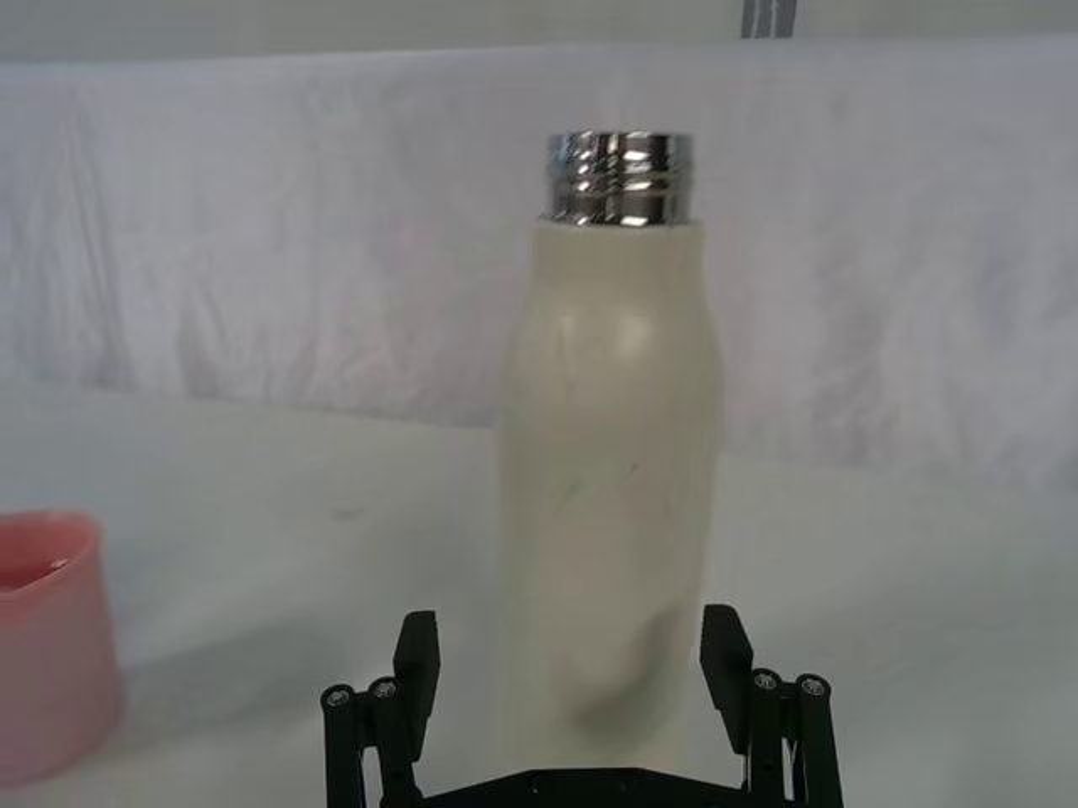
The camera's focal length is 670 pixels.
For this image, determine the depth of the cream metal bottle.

The depth is 0.173 m.

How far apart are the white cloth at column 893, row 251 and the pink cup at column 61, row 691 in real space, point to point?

I get 0.566 m.

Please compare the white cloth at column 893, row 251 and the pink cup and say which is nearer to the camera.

The pink cup is the nearer one.

